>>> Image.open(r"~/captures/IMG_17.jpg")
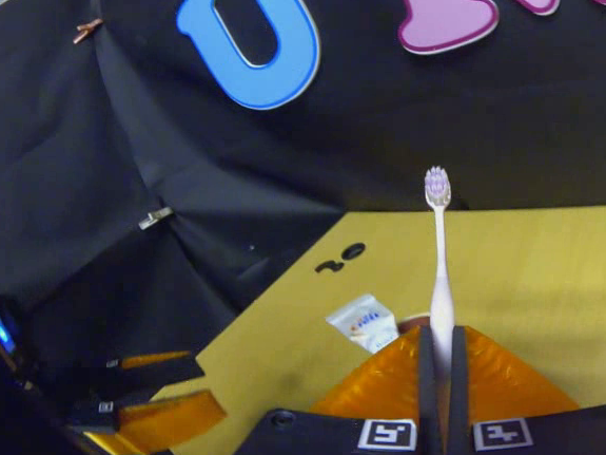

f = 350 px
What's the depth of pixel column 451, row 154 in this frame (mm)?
445mm.
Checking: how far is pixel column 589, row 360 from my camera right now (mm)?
226mm.
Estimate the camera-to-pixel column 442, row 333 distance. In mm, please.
130mm.
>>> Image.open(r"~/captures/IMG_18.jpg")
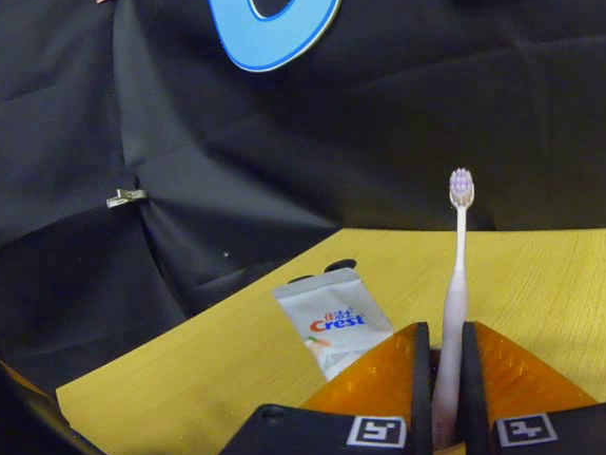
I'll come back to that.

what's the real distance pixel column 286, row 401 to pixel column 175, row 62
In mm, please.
731mm.
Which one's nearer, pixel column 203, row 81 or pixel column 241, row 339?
Pixel column 241, row 339.
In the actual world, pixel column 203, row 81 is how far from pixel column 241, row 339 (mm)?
520mm.
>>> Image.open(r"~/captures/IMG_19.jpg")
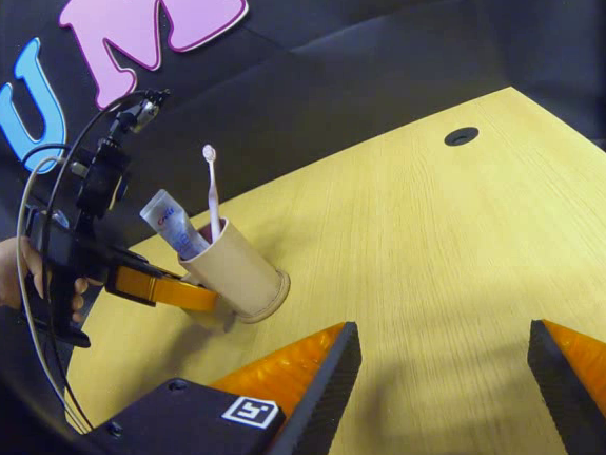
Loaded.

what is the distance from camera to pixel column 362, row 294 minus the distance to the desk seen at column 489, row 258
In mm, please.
62mm.
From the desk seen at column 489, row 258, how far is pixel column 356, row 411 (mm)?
189mm.
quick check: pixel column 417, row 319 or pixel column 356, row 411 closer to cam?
Pixel column 356, row 411.
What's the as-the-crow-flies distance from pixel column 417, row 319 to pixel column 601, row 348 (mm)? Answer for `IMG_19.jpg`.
185mm.
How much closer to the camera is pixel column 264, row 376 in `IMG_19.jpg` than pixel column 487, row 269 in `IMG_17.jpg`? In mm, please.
311mm.
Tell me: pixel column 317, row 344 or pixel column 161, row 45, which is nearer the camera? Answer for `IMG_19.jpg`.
Pixel column 317, row 344.
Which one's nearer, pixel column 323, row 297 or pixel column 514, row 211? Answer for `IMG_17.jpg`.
Pixel column 514, row 211.
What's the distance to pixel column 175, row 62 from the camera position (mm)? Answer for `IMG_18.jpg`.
646mm.
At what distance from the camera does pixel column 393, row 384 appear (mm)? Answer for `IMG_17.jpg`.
98mm.
